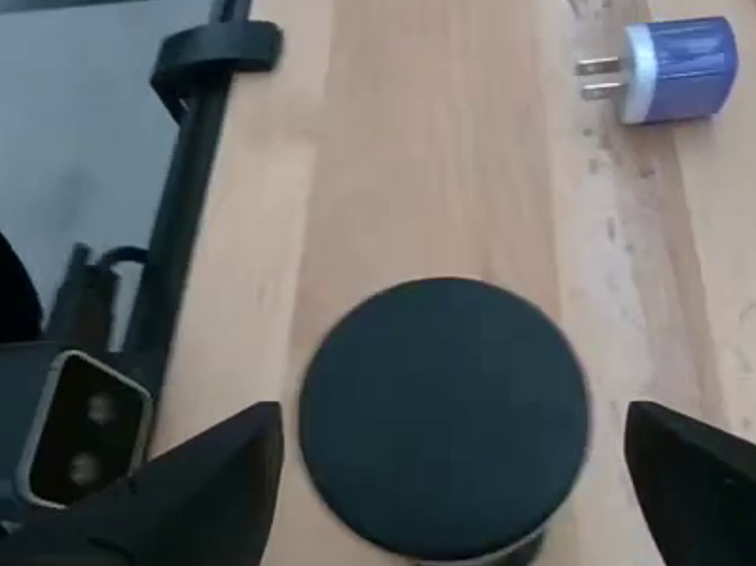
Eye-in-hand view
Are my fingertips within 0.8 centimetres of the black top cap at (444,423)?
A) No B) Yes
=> A
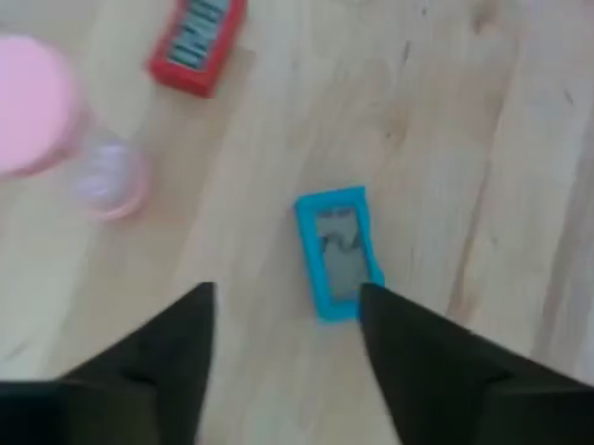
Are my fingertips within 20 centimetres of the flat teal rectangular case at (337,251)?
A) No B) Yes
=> B
